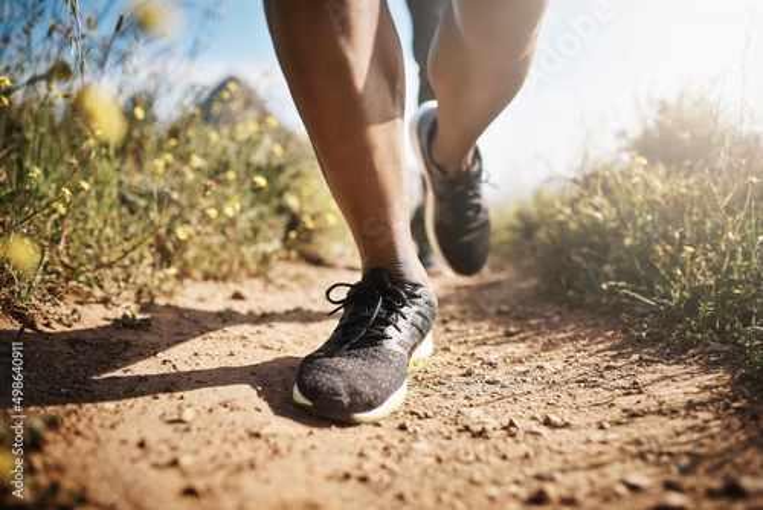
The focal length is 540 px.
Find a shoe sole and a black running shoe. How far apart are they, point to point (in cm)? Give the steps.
Shoe sole: pixel (428, 188), depth ≈ 81.7 cm
Black running shoe: pixel (452, 202), depth ≈ 77.4 cm
Gap in the image plane ≈ 4.0 cm
Depth gap = 81.7 − 77.4 = 4.3 cm
Straight-line distance = √(gap in the image plane² + depth gap²) = √(4.0² + 4.3²) = 5.9 cm
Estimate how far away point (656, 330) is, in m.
0.596
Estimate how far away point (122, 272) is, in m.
0.703
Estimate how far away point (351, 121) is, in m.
0.501
